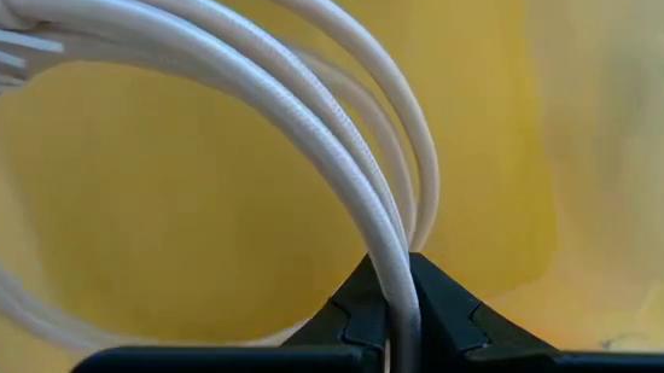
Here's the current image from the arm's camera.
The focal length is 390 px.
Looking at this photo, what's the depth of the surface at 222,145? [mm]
around 163 millimeters

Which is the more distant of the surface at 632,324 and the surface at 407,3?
the surface at 632,324

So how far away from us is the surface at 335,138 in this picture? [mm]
around 83 millimeters

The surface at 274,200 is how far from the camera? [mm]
around 168 millimeters

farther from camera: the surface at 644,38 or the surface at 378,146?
the surface at 644,38

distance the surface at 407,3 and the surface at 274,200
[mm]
around 107 millimeters

